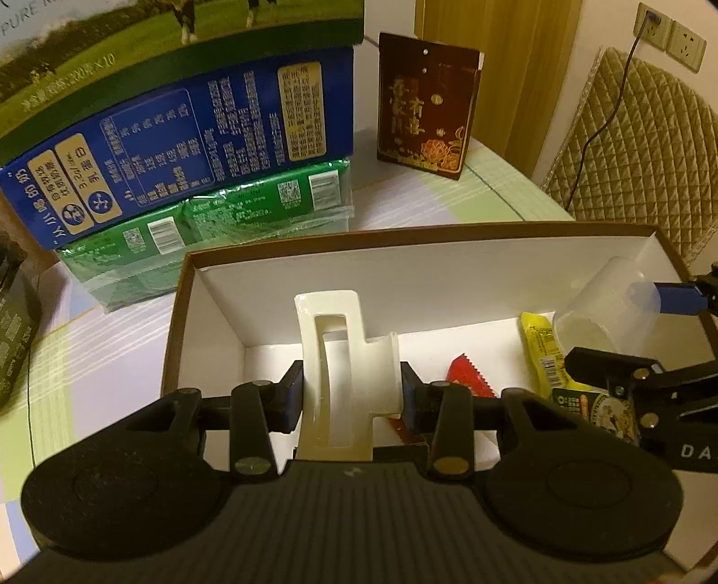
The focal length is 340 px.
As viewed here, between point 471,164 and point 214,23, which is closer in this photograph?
point 214,23

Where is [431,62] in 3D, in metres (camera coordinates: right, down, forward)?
(0.073, -0.225, 0.273)

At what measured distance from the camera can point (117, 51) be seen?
12.1 centimetres

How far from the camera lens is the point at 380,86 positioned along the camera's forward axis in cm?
33.0

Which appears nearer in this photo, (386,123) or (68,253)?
(68,253)

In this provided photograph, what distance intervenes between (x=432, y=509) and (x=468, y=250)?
16.8cm

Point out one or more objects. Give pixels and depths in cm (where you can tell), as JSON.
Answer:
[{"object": "green packet", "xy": [600, 411], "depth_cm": 22.5}, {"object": "quilted chair", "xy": [641, 147]}, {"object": "open white cardboard box", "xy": [405, 279], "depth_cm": 21.1}, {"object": "cup", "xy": [605, 311]}, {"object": "red packet", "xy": [471, 377]}, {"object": "dark red paper bag", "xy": [425, 111], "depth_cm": 32.5}]

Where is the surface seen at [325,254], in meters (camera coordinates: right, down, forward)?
(-0.019, -0.021, 0.185)

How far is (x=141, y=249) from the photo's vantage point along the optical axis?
0.242 metres

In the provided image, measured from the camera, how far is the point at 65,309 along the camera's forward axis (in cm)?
28.5

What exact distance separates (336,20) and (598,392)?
1.130 feet

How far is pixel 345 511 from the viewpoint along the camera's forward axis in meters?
0.050

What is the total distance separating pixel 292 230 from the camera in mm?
271

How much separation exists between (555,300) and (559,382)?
2.77 inches

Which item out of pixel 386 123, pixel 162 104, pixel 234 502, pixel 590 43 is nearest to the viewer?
pixel 234 502

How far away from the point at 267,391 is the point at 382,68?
1.135 feet

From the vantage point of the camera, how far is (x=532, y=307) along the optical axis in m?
0.265

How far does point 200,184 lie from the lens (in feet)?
0.733
